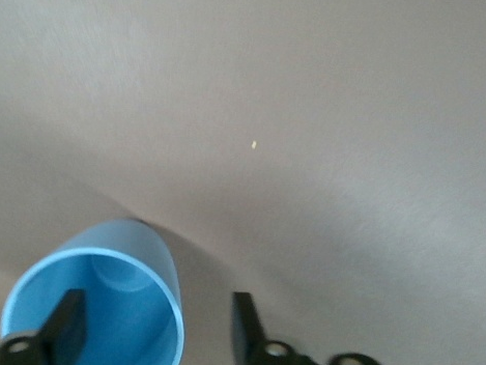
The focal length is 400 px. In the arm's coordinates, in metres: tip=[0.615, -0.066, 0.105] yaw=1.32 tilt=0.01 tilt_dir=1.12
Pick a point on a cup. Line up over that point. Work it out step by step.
Cup: pixel (98, 326)
Spot straight below the gripper: (165, 266)
Error right in the picture ≈ -0.041 m
Error up in the picture ≈ -0.037 m
Picture right, in the arm's axes = (cos(yaw), sin(yaw)) = (cos(1.32), sin(1.32)) = (0.248, 0.969)
Picture up, in the arm's axes = (-sin(yaw), cos(yaw)) = (-0.969, 0.248)
Move = error right × picture right + error up × picture up = -0.041 × (0.248, 0.969) + (-0.037) × (-0.969, 0.248) = (0.026, -0.049) m
New position = tip + move = (0.615, -0.066) + (0.026, -0.049) = (0.641, -0.115) m
Distance to move = √(0.026² + (-0.049)²) = 0.055 m
Lined up before the move (within 0.02 m)? 0.055 ≥ 0.02, so no
